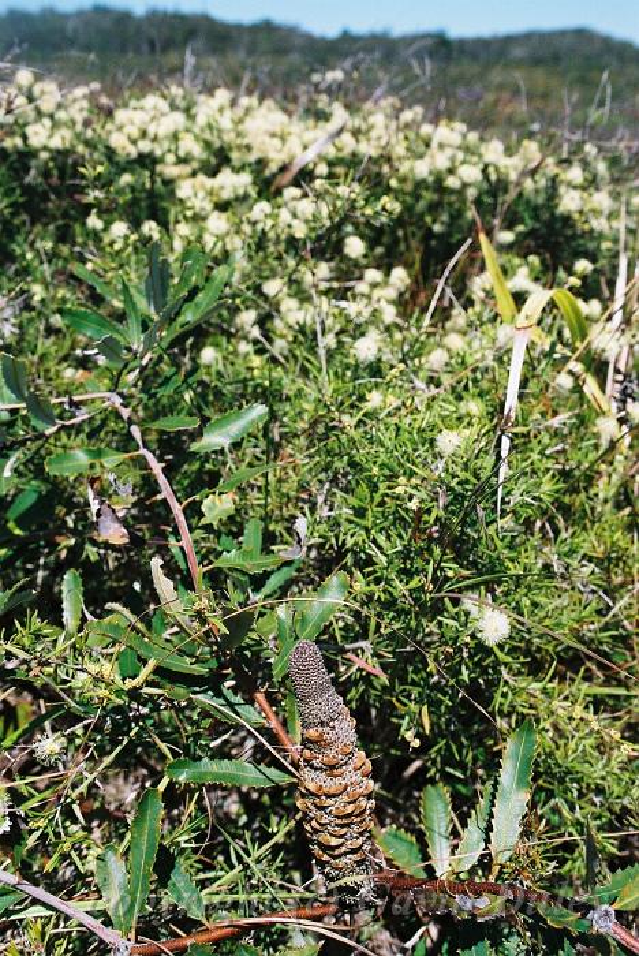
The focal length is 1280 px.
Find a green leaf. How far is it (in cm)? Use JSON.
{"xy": [512, 792], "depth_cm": 67.1}
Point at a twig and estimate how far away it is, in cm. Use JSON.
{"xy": [230, 930], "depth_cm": 64.7}
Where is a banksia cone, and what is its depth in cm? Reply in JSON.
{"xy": [332, 777], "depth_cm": 64.9}
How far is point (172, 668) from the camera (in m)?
0.688
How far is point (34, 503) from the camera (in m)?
0.860
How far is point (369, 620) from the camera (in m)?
0.794
